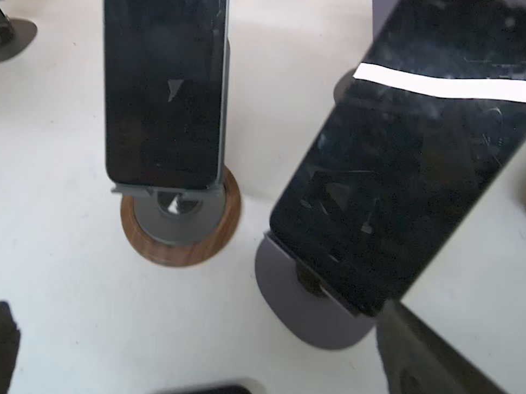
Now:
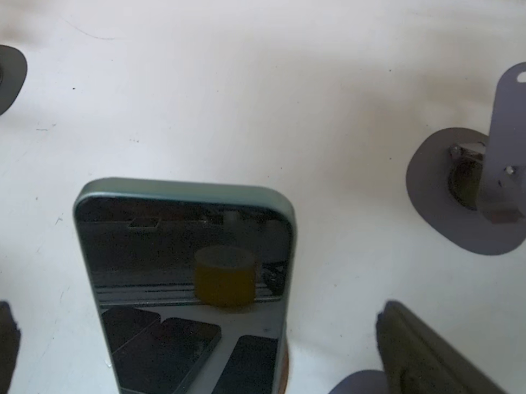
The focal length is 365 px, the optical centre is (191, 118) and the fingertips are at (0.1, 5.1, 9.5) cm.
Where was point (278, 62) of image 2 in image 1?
[239, 29]
